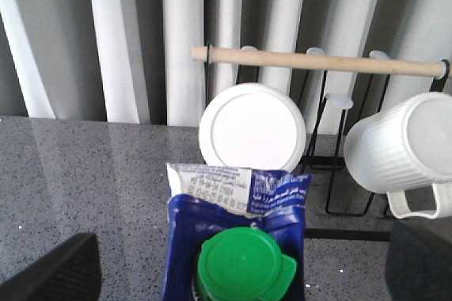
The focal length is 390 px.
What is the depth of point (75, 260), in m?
0.08
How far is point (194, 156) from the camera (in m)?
0.51
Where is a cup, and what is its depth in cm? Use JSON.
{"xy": [421, 142], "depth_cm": 31.5}
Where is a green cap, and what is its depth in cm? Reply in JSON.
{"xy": [245, 272], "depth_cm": 13.9}
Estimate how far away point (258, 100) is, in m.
0.32
